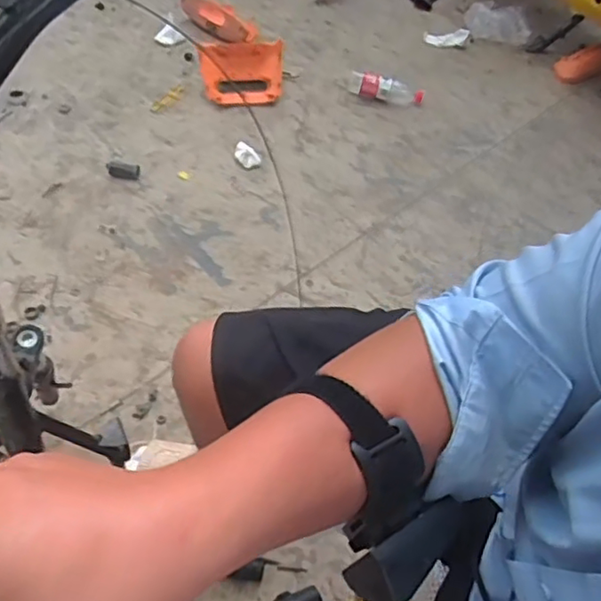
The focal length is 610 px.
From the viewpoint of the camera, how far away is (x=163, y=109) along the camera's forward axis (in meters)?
1.717

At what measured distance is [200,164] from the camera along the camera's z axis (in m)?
1.596

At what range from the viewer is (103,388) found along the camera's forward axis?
1.163 meters

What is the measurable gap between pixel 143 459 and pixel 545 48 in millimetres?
2000

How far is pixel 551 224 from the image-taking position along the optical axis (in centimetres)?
148.5

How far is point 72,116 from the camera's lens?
5.633ft

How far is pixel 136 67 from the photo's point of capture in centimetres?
185.2

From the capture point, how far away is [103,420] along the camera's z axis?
3.697ft

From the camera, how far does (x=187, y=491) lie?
254mm

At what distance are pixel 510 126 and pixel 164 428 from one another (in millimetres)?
1358

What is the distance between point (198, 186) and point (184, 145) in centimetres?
17.8

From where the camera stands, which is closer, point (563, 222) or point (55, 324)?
point (55, 324)

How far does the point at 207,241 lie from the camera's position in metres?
1.418

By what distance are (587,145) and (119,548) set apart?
77.36 inches

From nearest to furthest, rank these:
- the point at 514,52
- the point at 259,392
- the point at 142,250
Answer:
the point at 259,392
the point at 142,250
the point at 514,52

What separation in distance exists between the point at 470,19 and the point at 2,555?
2.400 metres

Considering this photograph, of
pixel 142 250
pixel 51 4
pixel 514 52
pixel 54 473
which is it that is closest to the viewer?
pixel 54 473

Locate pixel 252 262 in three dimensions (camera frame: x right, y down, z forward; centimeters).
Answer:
(-11.2, -8.8, 140.9)

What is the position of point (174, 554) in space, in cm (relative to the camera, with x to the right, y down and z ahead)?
(-4.8, 9.7, 23.2)

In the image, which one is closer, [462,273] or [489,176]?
[462,273]

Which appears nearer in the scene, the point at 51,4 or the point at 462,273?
the point at 51,4

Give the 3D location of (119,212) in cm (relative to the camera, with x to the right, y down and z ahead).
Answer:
(-44.0, -21.3, 147.8)

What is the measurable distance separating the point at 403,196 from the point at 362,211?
5.13 inches
